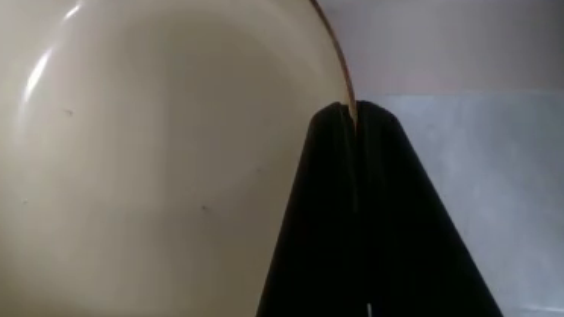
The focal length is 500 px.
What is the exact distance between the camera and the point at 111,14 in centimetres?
17.5

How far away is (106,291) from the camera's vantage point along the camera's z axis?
0.592 ft

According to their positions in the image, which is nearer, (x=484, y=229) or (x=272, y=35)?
(x=272, y=35)

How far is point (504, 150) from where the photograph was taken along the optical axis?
585 millimetres

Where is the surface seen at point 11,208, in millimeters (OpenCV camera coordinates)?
(-96, 18, 183)

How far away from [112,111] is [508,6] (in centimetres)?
42.8

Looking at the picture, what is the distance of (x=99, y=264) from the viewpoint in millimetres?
182

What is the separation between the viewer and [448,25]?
487mm

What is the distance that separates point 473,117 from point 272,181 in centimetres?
49.3

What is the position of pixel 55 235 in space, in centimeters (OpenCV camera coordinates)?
(-8.1, 2.7, 18.4)

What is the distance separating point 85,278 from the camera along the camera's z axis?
0.596 feet

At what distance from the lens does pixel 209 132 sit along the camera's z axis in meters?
0.17

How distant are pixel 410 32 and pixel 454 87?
72 millimetres

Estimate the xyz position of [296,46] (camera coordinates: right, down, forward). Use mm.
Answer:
(5, -36, 155)

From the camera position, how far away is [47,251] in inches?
7.21

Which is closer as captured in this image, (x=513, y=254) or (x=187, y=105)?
(x=187, y=105)

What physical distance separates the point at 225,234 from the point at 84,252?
0.172ft

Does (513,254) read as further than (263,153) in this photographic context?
Yes

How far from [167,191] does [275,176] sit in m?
0.04

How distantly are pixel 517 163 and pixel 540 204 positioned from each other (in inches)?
2.15

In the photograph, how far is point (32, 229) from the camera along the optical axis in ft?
0.60
